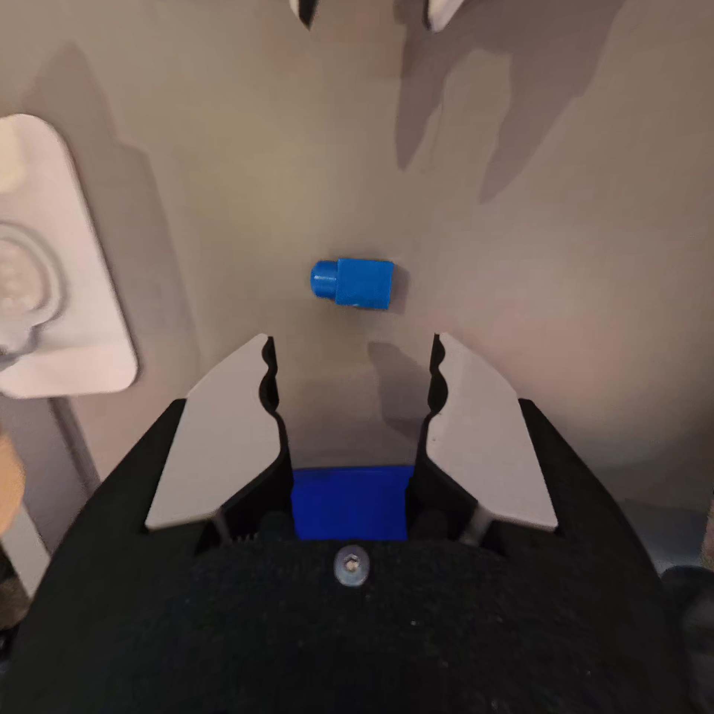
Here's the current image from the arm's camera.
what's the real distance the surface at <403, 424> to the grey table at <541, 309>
14.2 cm
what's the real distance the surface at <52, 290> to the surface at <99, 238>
6.6 cm
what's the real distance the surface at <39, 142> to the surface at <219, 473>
33.1 cm
